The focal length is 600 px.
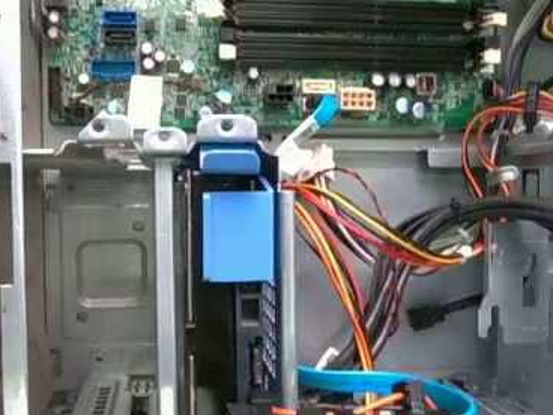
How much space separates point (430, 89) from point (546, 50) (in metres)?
0.09

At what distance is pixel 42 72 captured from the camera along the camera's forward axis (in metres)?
0.29

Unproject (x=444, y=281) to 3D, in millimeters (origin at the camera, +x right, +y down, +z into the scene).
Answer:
(97, 43, 351)

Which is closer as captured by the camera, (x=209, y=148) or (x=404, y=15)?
(x=209, y=148)

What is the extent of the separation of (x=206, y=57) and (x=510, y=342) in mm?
208

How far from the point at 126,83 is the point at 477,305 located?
0.766 ft

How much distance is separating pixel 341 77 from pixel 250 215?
16.8cm

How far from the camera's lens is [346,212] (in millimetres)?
268

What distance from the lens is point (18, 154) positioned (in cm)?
15.2

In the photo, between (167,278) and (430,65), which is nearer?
(167,278)

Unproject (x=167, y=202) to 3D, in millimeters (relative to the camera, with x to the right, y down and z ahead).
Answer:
(-32, -2, 172)

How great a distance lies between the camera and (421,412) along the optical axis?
17.5 centimetres

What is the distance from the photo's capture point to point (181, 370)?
0.17 metres

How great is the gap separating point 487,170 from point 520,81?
0.197 feet

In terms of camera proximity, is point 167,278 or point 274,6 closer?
point 167,278

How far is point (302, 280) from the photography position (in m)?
0.34

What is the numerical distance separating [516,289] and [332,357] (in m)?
0.10

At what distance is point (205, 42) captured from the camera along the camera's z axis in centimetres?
30.5

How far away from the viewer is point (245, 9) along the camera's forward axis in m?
0.30

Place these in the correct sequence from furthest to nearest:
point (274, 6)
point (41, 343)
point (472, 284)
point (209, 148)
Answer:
point (472, 284), point (274, 6), point (41, 343), point (209, 148)

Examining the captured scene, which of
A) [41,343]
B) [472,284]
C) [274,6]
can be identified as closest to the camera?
[41,343]

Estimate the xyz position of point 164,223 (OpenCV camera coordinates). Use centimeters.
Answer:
(-3.3, 0.5, 17.2)

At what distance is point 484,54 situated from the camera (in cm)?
31.3
